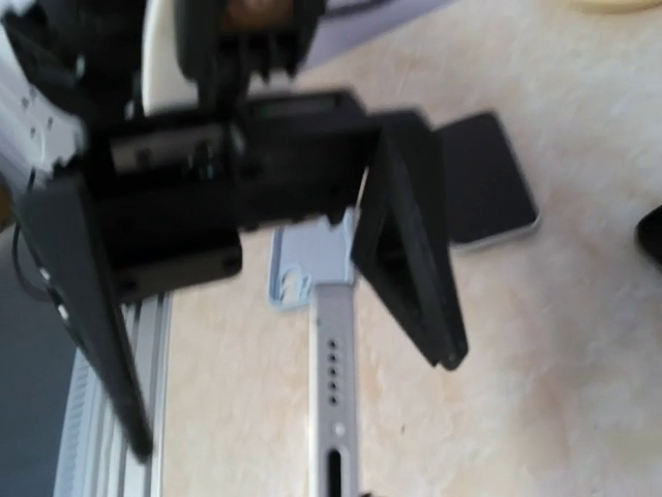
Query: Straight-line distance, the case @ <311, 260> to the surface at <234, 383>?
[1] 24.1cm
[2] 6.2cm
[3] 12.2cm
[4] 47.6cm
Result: [3] 12.2cm
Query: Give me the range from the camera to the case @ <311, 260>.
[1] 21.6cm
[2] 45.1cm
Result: [2] 45.1cm
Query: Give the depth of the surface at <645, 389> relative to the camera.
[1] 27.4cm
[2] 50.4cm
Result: [1] 27.4cm
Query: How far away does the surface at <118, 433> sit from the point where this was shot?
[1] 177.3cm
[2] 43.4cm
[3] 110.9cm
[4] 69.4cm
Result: [2] 43.4cm
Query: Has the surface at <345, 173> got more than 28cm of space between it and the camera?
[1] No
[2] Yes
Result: [1] No
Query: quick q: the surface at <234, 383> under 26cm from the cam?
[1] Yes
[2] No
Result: [2] No
